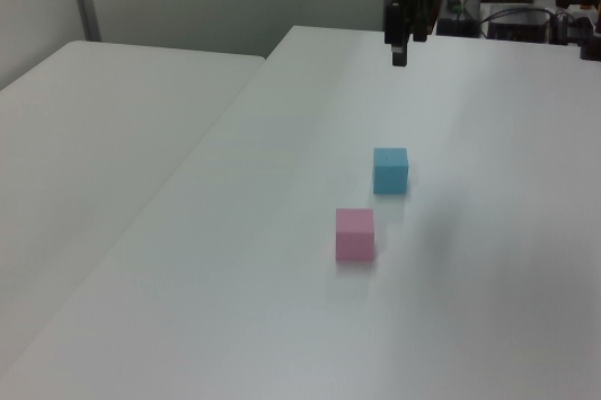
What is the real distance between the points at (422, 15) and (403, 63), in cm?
10.4
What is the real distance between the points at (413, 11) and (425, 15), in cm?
7.3
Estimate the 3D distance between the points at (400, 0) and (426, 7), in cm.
6.8
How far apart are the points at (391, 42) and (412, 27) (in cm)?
4.0
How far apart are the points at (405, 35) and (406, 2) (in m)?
0.047
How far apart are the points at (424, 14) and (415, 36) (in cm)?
4.7
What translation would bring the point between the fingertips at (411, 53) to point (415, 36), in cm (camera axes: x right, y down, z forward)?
1.4, -3.4, 2.7
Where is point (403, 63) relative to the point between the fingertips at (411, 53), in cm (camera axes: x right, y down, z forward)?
-2.1, 2.5, -4.0
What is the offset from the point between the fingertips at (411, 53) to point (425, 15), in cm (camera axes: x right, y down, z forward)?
2.1, -5.9, -0.9
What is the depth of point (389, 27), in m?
1.013
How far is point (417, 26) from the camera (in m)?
1.113
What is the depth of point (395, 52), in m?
1.048
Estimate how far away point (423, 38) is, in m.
1.120
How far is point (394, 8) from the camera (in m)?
0.996
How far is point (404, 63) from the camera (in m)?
1.059
